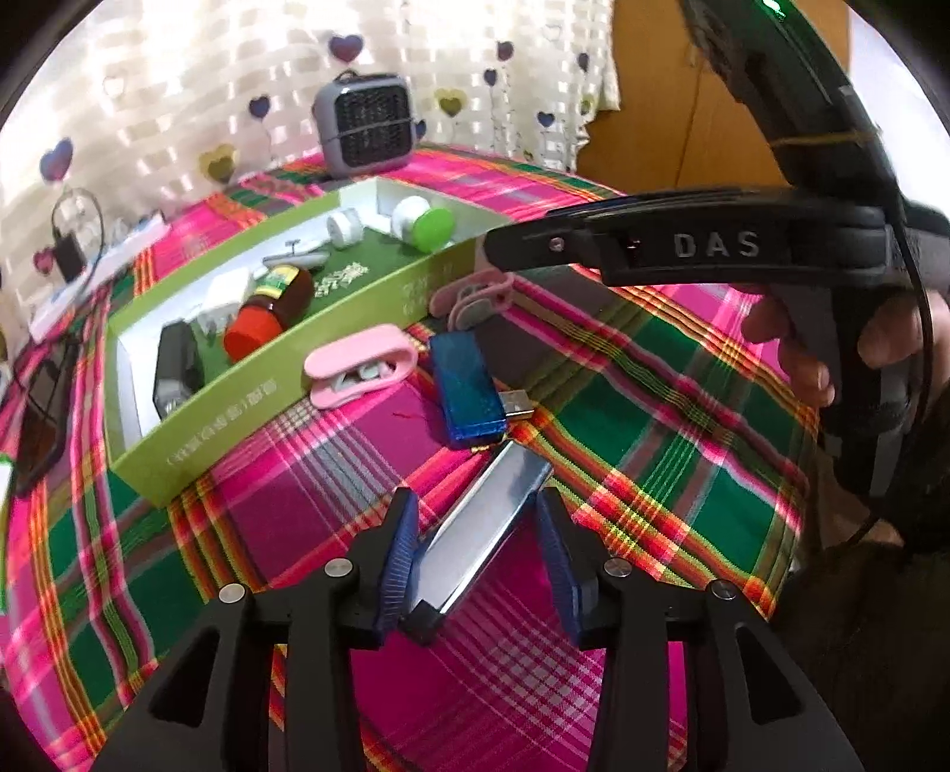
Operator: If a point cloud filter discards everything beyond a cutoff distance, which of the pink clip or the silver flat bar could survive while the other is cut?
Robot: the silver flat bar
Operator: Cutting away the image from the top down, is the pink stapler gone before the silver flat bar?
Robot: yes
